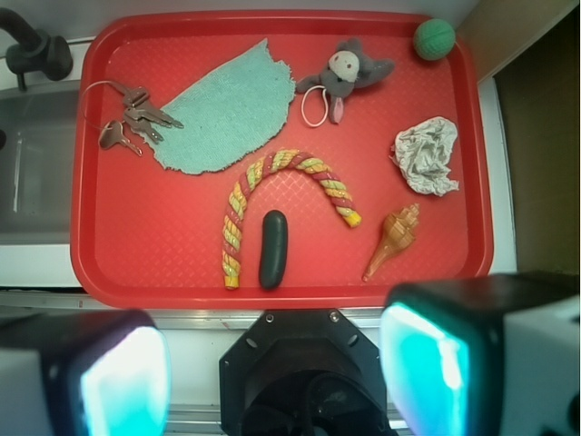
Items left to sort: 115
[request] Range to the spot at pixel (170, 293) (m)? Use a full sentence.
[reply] The camera is separated from the spot at pixel (170, 293) by 0.293 meters.
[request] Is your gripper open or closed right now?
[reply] Open
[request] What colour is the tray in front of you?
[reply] Red
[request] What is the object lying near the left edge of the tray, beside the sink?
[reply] It is a bunch of keys.
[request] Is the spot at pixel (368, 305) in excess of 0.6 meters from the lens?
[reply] no
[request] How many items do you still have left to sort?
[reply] 115 items
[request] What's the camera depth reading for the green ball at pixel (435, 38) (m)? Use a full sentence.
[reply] The green ball at pixel (435, 38) sits 0.297 meters from the camera.
